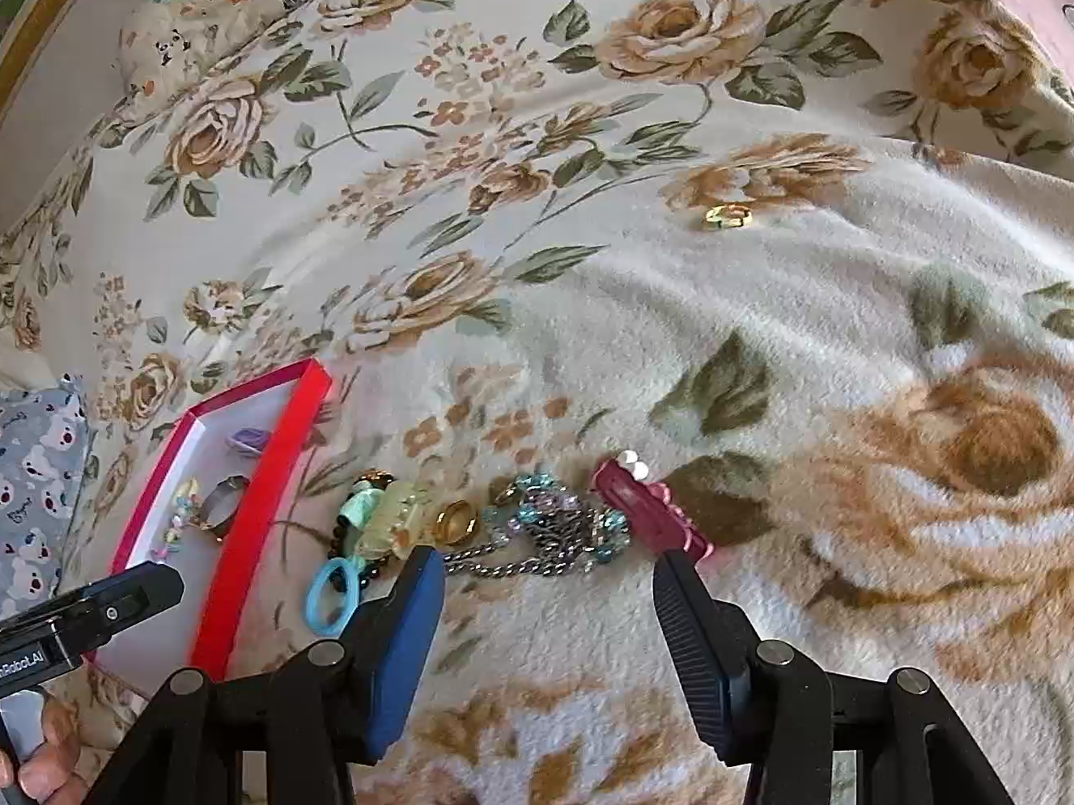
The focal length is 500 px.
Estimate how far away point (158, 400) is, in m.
0.58
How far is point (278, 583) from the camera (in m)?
0.26
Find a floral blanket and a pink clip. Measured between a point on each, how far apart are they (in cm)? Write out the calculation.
Floral blanket: pixel (904, 390), depth ≈ 16.4 cm
Pink clip: pixel (656, 522), depth ≈ 17.4 cm
Gap in the image plane ≈ 11.6 cm
Depth gap = 17.4 − 16.4 = 1.0 cm
Distance = √(gap in the image plane² + depth gap²) = √(11.6² + 1.0²) = 11.6 cm
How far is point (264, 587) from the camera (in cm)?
26.1
